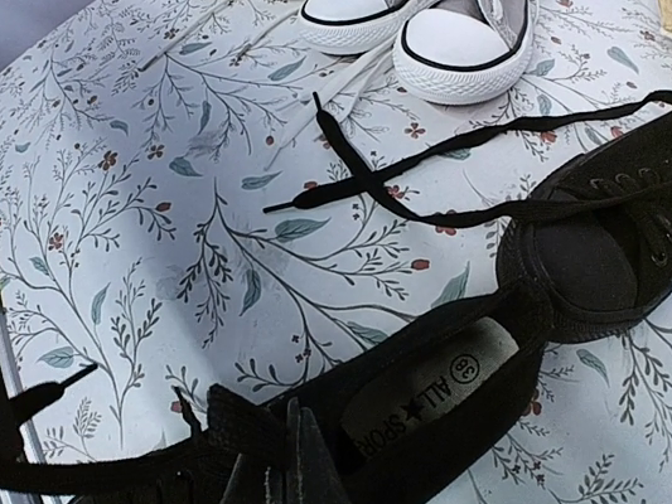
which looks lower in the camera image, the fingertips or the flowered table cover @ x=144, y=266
the fingertips
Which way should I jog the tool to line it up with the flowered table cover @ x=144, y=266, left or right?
left
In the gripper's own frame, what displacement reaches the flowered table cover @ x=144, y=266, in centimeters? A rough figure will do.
left: 9 centimeters, down: 6 centimeters, forward: 16 centimeters
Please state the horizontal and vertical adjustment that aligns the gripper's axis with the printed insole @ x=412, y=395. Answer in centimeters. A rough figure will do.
right: 5 centimeters, down: 5 centimeters
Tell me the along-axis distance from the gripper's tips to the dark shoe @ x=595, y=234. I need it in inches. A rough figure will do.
3 inches
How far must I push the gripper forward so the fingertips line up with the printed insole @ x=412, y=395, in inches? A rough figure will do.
2 inches
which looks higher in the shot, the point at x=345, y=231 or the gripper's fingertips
the point at x=345, y=231
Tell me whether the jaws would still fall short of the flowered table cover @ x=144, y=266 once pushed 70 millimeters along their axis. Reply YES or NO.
YES
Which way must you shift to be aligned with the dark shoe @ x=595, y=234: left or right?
right
